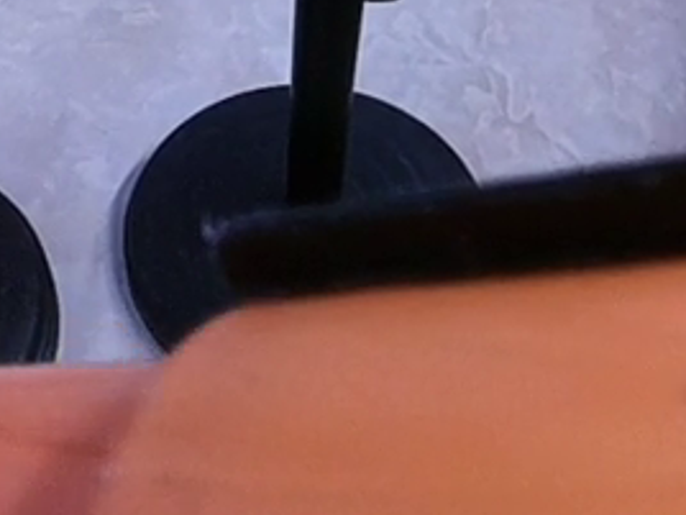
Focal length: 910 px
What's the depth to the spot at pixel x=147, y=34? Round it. 33 cm
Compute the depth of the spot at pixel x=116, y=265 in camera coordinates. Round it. 28 cm
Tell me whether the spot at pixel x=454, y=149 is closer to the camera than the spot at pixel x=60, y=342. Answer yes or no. No
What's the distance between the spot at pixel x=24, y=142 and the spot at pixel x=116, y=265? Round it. 6 cm
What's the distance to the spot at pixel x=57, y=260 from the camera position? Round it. 27 cm
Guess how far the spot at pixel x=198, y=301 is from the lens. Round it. 26 cm
